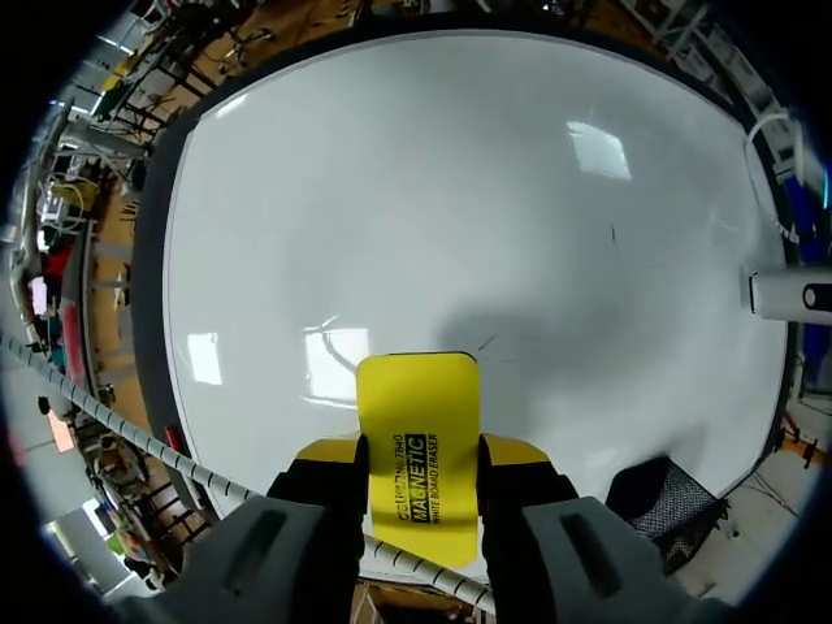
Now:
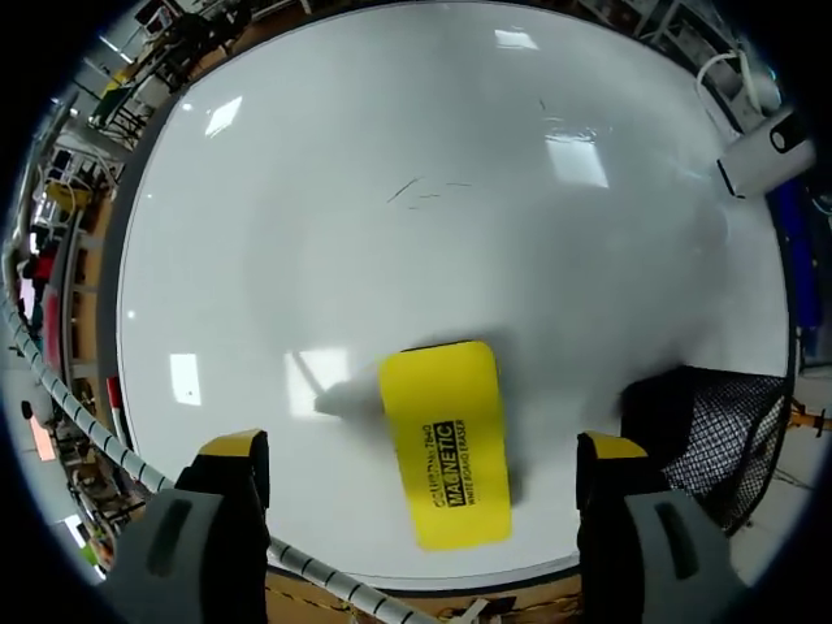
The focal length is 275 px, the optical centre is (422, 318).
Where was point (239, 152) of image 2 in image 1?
[297, 254]
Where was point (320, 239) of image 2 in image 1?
hidden
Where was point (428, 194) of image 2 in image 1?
[506, 353]
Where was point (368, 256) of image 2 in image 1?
hidden
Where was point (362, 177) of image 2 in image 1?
[447, 328]
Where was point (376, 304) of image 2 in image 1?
hidden
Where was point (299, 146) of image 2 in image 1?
[374, 271]
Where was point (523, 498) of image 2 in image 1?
hidden
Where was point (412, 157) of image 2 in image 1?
[494, 312]
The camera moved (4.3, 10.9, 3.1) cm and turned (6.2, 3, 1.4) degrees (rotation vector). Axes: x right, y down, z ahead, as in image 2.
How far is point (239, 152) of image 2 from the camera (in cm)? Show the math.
In image 1: (297, 254)
Lens distortion: too large to triangulate
Estimated depth: about 15.5 cm
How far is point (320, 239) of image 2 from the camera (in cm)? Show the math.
In image 1: hidden, so can't triangulate
Estimated depth: about 14.4 cm
